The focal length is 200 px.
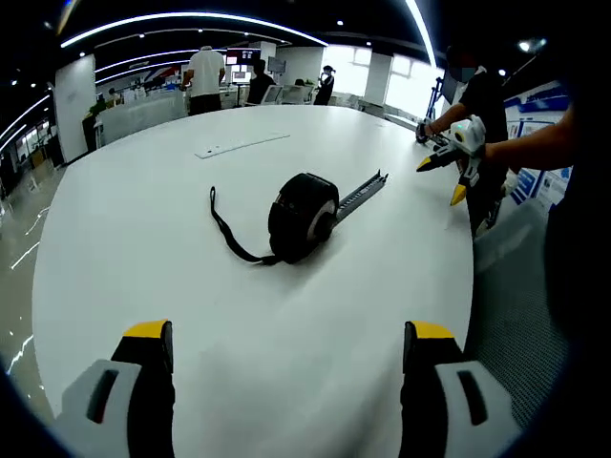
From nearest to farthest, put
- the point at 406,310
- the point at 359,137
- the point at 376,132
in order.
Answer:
the point at 406,310 < the point at 359,137 < the point at 376,132

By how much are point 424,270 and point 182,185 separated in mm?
413

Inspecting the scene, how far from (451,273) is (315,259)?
216 mm

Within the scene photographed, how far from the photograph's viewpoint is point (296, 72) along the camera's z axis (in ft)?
17.274

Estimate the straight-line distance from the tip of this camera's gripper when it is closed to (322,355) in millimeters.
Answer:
62

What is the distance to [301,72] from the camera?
521.3 centimetres

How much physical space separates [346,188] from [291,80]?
24.087ft

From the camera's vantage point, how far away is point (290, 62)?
507.2cm

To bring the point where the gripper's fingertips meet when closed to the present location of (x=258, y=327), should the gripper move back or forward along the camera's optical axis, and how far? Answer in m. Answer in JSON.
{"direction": "forward", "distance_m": 0.049}

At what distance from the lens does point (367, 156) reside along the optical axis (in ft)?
1.754

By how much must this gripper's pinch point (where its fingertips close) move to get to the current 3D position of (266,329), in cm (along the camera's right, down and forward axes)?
(-2.9, 2.7, 4.8)

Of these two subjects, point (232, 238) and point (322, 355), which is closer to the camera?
point (322, 355)

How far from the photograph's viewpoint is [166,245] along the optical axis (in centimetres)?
21.4

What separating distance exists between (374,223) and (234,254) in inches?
8.30

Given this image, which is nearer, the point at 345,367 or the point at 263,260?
the point at 345,367

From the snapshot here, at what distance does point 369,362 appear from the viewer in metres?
0.147

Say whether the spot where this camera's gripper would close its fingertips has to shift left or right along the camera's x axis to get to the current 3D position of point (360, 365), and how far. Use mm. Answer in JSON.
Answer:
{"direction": "right", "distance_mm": 54}

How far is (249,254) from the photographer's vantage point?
0.703 feet

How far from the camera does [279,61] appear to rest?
136.50 inches

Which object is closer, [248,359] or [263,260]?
[248,359]

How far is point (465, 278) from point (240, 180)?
1.377 ft

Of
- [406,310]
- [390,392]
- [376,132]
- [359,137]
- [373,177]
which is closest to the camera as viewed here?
[390,392]

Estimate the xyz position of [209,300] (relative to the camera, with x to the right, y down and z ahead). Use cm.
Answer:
(-8.4, 6.5, 17.6)

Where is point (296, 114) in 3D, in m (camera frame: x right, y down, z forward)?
(0.002, -0.610, 0.908)

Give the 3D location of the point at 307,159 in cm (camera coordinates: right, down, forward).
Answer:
(2.8, -17.2, 44.7)

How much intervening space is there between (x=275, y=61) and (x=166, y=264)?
16.970 ft

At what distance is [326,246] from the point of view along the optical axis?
9.79 inches
